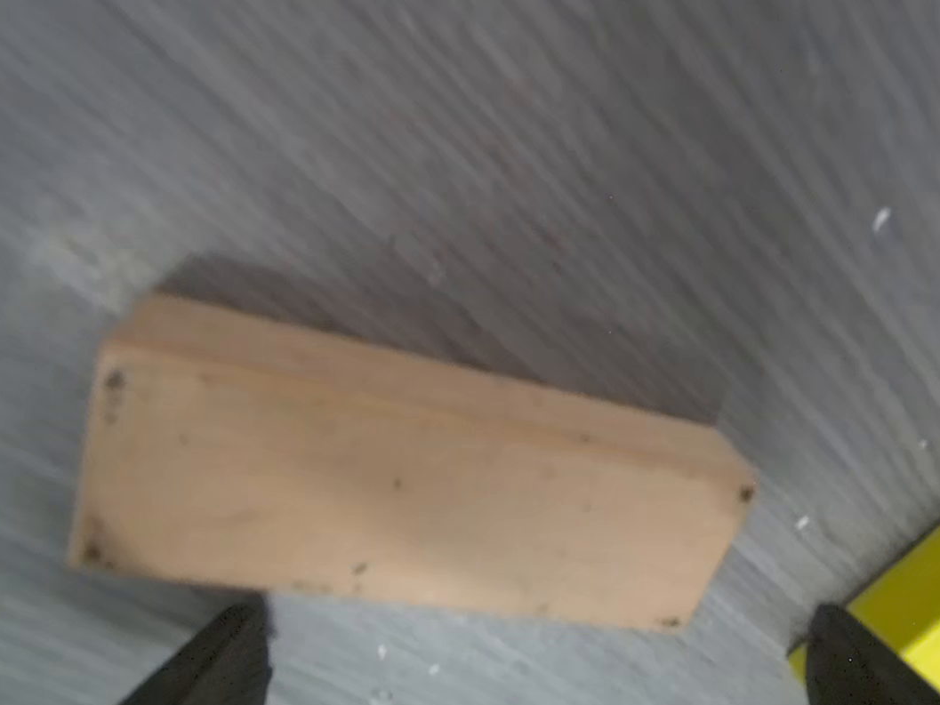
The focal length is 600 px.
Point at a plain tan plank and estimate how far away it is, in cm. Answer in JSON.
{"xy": [293, 458], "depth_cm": 7.3}
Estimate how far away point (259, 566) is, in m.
0.077
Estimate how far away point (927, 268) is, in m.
0.102
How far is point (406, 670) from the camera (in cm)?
10.9
